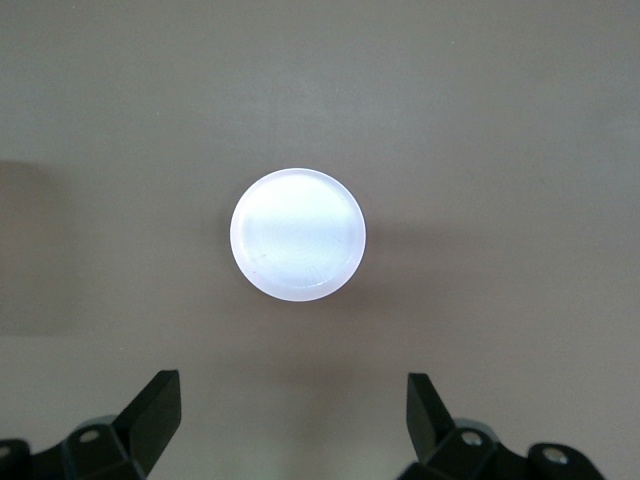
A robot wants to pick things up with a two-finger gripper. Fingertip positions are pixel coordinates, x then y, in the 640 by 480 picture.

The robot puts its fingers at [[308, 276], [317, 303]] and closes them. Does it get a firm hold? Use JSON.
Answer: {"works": true}

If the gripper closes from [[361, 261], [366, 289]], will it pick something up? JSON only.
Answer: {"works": false, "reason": "finger_hits_object"}

